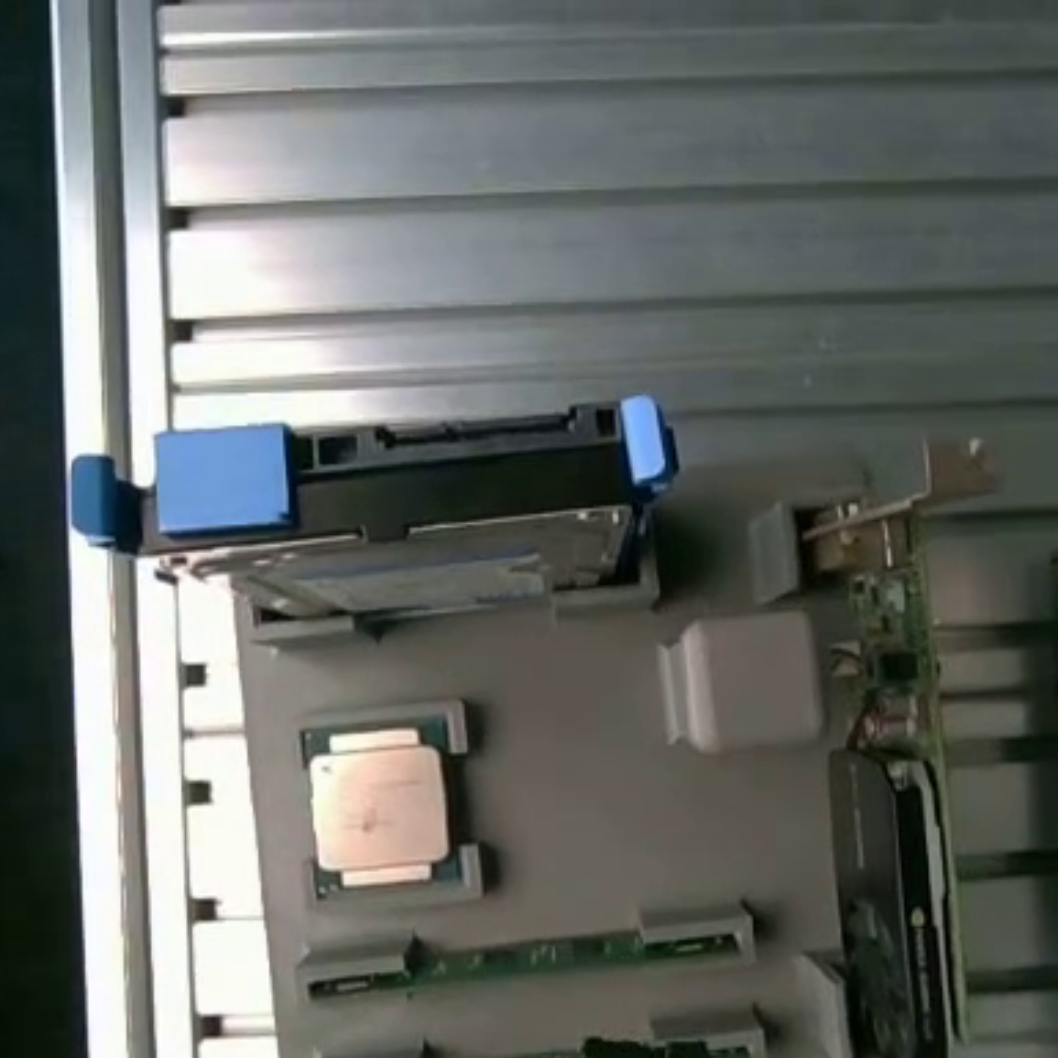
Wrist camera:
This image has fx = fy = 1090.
The square silver processor chip at (375, 801) has a width of 4.2 centimetres.
The estimated depth of the square silver processor chip at (375, 801) from the camera is 34.9 centimetres.
